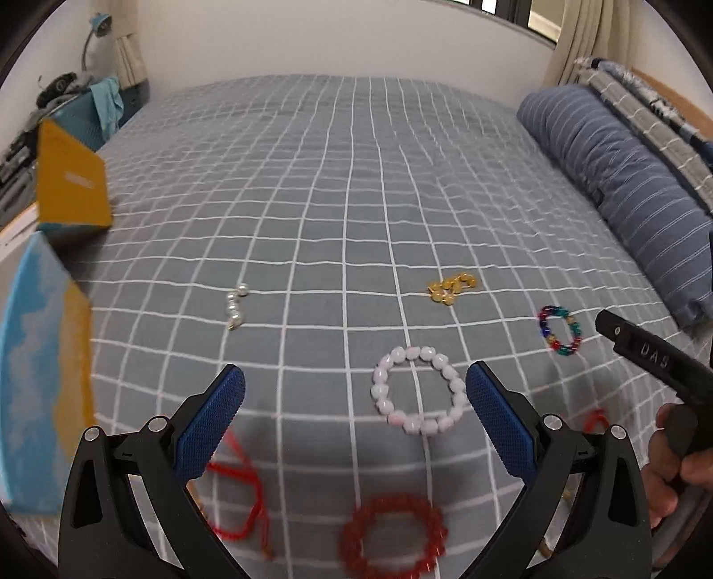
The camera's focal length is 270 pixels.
Input: At what distance from the camera does point 452,219 appear? Reply in plain English.
Output: It's 34.2 cm away.
Input: How far do you reckon point 436,482 is from point 321,457? Reply in plain English.
Output: Around 8.1 cm.
Input: So how far is point 441,340 from point 171,198? Reply in plain English.
Output: I get 42.0 cm.
Input: depth from camera for point 321,457
Reply in plain English.
Output: 15.7 cm from the camera.
Input: What's the as-the-crow-flies distance from point 452,219 to point 438,193? Reply in plain English.
Output: Approximately 6.8 cm.
Input: Estimate the camera's range to point 441,340. Reply in plain English.
Output: 21.9 cm.
Input: What is the distance between the camera and point 436,482? Reply in plain English.
Output: Roughly 14.9 cm.
Input: Point 385,58 farther than point 438,193 by? Reply in plain English.
Output: Around 32.3 cm, I think.
